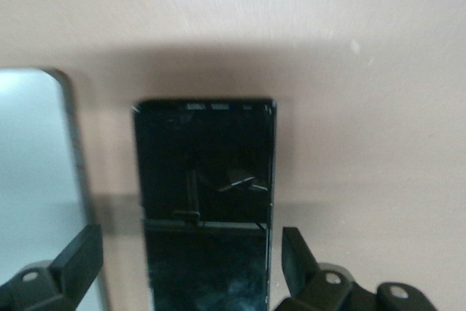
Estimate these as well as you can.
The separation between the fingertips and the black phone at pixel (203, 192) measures 0.029 metres.
